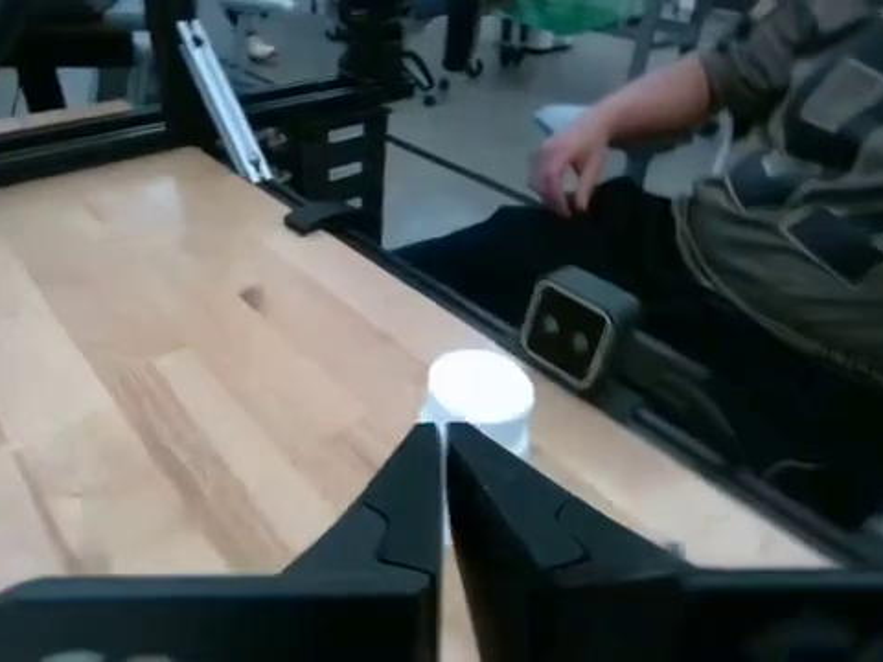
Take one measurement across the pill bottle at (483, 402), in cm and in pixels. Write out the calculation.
Real size ≈ 3.5 cm
Edge pixels: (427, 397), (533, 407)
Size in pixels = √((533 − 427)² + (407 − 397)²) = 106 px
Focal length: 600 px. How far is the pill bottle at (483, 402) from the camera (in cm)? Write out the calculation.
Depth = focal length × real size ÷ size in pixels = 600 × 3.5 ÷ 106 = 19.8 cm
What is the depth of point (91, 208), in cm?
44.5
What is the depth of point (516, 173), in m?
2.463
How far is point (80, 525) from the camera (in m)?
0.233
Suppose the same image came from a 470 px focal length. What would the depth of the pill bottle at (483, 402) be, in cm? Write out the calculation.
Depth = focal length × real size ÷ size in pixels = 470 × 3.5 ÷ 106 = 15.5 cm
